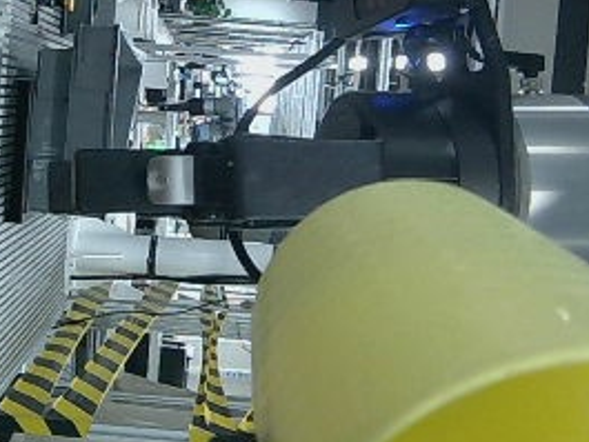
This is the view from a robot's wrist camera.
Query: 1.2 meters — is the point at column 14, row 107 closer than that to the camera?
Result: no
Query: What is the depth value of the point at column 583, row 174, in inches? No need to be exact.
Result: Estimated at 18 inches.
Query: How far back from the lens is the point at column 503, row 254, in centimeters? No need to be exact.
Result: I'd estimate 16 centimeters.
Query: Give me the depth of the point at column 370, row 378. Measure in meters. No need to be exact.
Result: 0.14 meters.
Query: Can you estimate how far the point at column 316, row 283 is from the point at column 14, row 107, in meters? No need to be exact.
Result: It's about 2.01 meters.
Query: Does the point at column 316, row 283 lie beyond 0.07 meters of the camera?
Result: yes
